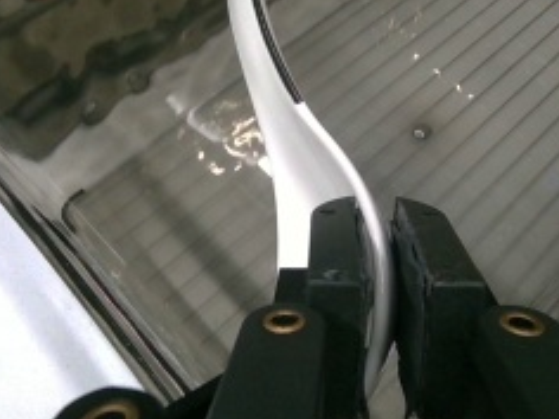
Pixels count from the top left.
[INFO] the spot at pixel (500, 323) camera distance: 6.7 cm.
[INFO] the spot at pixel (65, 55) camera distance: 18.4 cm.
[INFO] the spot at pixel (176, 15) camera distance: 20.5 cm.
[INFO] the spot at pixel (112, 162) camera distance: 21.1 cm.
